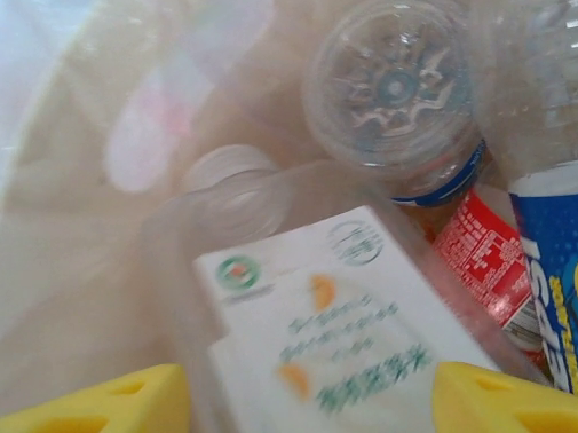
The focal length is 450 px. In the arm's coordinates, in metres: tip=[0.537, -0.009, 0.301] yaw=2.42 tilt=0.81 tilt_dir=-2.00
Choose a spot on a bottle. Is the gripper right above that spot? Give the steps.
Bottle: at (313, 313)
Going straight down, the gripper lands at: (329, 382)
Offset right in the image ≈ -0.005 m
Offset up in the image ≈ 0.018 m
Image right, in the arm's axes = (cos(yaw), sin(yaw)) = (cos(2.42), sin(2.42)) = (-0.751, 0.661)
Image up, in the arm's axes = (-sin(yaw), cos(yaw)) = (-0.661, -0.751)
Move = offset right · image right + offset up · image up = -0.005 · (-0.751, 0.661) + 0.018 · (-0.661, -0.751) = (-0.008, -0.017) m
Target = tip + move = (0.537, -0.009) + (-0.008, -0.017) = (0.529, -0.026) m
Distance to move = √((-0.008)² + (-0.017)²) = 0.019 m
Lined up (within 0.02 m)? 0.019 < 0.02, so yes
